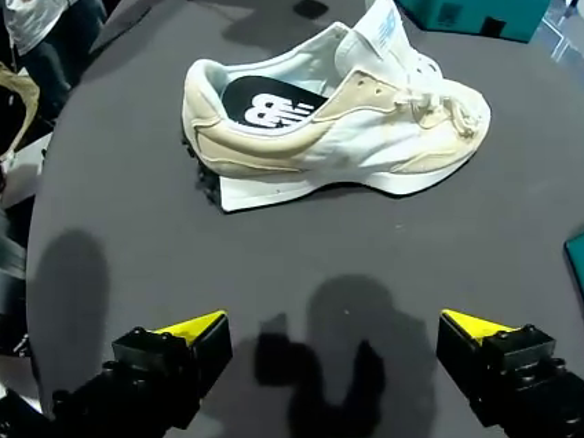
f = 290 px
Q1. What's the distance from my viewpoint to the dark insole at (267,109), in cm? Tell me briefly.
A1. Maybe 20.9 cm.

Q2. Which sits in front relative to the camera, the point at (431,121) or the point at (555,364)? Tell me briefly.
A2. The point at (555,364) is closer.

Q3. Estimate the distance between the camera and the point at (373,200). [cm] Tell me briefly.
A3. Its depth is about 25.4 cm.

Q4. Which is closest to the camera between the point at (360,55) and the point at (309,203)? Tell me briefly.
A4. The nearer one is the point at (360,55).

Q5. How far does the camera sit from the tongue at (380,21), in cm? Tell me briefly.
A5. About 13.7 cm from the camera.

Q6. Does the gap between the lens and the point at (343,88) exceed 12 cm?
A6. yes

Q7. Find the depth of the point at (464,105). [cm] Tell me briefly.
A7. It's about 21.2 cm away.

